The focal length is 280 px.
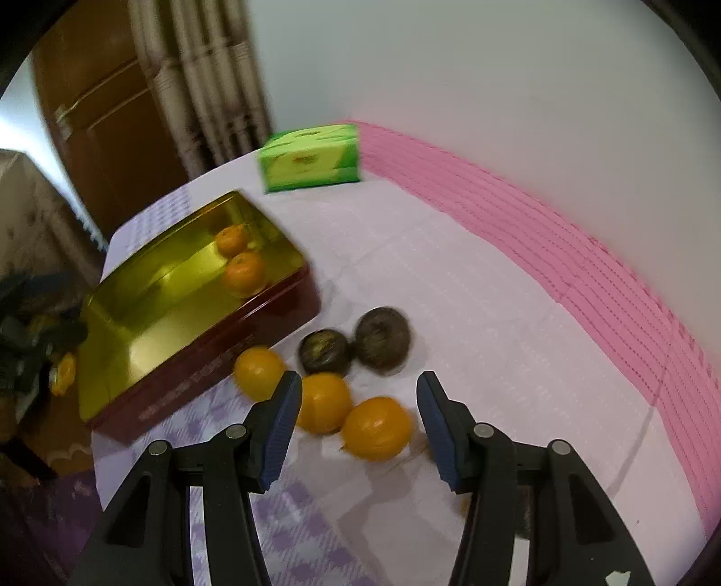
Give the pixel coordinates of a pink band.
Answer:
(563, 253)

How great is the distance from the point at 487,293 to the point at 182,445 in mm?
266

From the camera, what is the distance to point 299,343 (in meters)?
0.183

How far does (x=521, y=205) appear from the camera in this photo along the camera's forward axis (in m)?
0.286

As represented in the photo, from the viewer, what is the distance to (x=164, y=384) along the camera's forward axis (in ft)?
0.484

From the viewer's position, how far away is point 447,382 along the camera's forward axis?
172 millimetres

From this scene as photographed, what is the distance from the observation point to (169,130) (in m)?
0.752

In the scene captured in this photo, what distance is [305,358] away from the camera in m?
0.172

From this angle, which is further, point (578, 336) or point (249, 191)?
point (249, 191)

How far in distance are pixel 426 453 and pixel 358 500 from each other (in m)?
0.049

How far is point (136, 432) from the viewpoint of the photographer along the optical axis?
5.87 inches

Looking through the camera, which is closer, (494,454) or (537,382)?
(494,454)

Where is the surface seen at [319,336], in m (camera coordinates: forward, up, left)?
(0.179, -0.019, 0.025)

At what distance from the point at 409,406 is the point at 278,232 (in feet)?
0.539

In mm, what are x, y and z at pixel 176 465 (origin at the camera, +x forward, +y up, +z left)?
(60, -48, 55)

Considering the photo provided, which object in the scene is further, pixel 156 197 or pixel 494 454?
pixel 156 197

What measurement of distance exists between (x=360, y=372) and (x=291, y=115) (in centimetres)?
94.5

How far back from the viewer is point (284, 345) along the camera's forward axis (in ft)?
0.659
